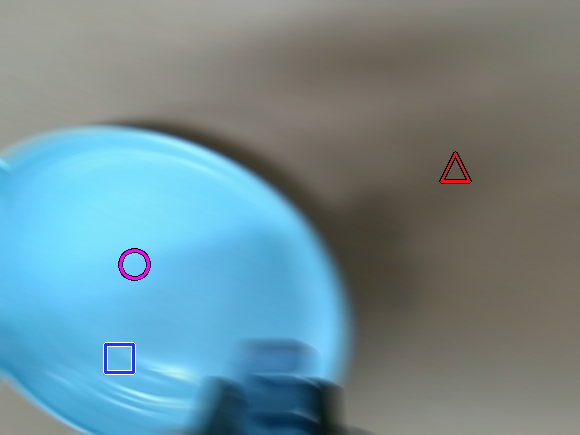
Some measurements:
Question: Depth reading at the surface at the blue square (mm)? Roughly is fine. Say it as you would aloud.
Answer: two hundred seventy-seven millimetres

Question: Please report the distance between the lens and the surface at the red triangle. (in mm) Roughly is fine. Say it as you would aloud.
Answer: two hundred sixteen millimetres

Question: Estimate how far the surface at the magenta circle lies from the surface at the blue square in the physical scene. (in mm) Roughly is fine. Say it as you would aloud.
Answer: sixty-six millimetres

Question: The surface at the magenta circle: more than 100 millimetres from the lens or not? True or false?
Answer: true

